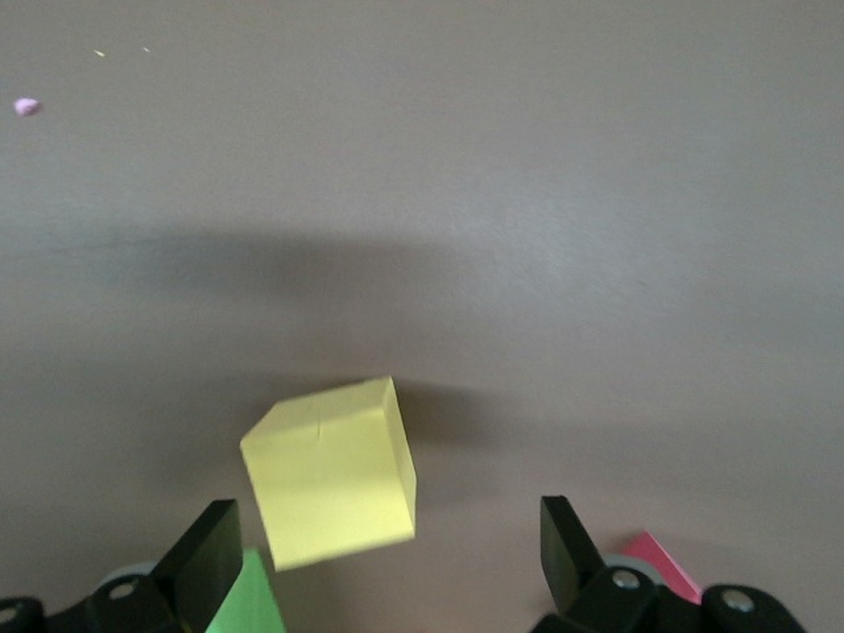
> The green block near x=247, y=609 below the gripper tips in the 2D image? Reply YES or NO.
YES
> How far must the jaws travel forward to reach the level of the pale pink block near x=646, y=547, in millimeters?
97
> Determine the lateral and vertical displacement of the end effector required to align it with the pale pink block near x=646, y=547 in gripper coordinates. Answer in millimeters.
right: 130, down: 75
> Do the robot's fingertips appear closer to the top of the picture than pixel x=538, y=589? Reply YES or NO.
YES
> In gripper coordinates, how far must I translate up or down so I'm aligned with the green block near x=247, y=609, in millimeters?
down: 100
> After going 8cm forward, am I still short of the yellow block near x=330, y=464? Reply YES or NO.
NO
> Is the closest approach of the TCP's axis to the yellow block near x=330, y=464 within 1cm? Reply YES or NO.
NO
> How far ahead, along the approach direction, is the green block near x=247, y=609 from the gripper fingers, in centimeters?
8.6
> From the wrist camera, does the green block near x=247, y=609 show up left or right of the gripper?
left
